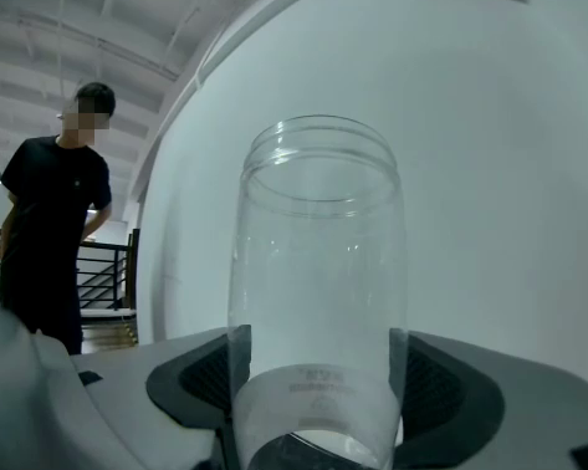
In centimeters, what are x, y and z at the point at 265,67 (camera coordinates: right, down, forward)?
(-10.4, -51.5, 46.9)

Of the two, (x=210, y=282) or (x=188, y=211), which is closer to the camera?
(x=210, y=282)

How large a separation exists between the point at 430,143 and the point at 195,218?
60.5cm

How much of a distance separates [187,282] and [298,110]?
1.838ft

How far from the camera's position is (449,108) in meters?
0.16

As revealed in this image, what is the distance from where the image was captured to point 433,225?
0.17 m

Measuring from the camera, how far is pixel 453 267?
5.82 inches

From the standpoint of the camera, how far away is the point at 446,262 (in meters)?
0.15

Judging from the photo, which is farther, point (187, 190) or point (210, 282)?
point (187, 190)

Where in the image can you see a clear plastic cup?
[320,284]

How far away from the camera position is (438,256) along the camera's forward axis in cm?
15.9

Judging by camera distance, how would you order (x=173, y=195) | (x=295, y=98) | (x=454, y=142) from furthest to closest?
(x=173, y=195)
(x=295, y=98)
(x=454, y=142)

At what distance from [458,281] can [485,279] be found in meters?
0.03

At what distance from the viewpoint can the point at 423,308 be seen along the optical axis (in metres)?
0.16

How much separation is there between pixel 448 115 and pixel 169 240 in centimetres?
91.7

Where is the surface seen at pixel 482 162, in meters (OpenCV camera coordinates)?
(0.198, -0.078, 0.133)

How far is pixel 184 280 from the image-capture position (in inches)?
22.10

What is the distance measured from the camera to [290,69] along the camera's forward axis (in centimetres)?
38.2
